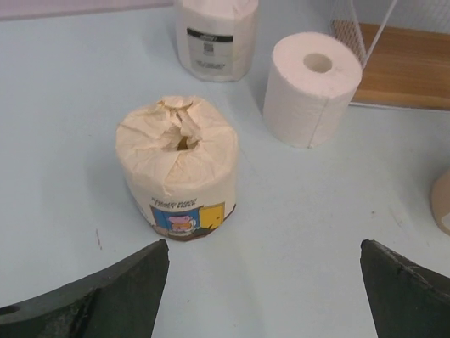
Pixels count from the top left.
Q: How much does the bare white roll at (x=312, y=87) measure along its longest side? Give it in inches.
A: Roughly 5.7 inches.
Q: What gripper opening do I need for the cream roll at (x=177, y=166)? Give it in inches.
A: Roughly 4.3 inches.
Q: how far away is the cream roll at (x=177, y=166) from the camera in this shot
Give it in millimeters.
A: Roughly 292 millimeters.
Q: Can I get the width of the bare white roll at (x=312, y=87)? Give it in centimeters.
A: Roughly 10.4 centimeters.
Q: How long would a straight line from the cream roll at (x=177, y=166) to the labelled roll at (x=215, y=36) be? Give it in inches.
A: Roughly 8.9 inches.
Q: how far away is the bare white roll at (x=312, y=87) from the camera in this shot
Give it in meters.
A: Roughly 0.381 meters.
